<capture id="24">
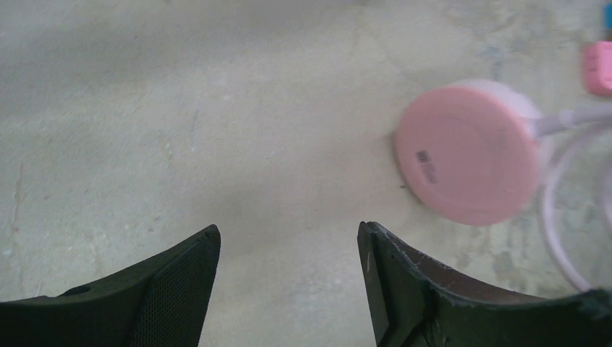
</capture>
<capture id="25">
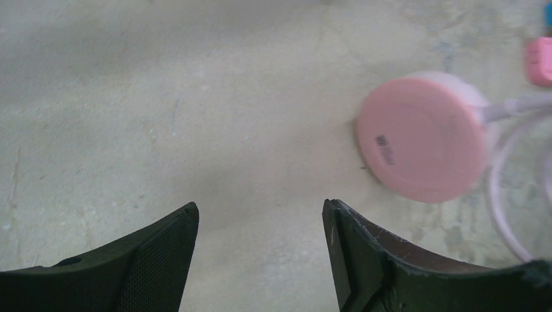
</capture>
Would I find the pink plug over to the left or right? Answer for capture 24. right
